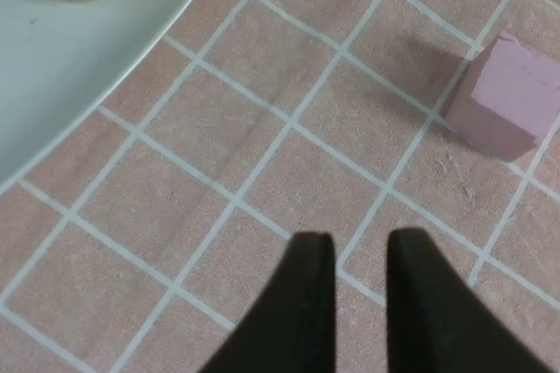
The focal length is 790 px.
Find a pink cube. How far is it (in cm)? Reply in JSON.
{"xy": [505, 109], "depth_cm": 31.0}
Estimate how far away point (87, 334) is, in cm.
28.7
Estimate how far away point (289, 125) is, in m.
0.328
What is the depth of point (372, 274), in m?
0.313
